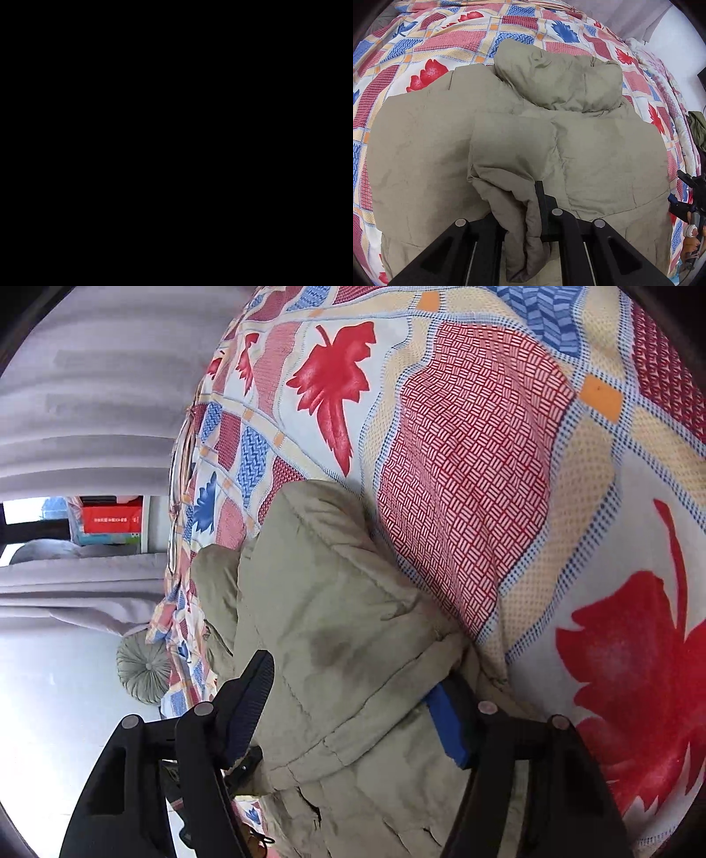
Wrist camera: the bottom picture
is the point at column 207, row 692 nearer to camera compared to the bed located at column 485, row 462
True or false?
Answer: False
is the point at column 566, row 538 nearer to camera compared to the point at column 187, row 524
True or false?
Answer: True
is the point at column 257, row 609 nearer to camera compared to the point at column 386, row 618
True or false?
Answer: False
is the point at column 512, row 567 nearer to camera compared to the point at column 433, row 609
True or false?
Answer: True
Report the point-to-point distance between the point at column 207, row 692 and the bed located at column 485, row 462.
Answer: approx 73.7 cm
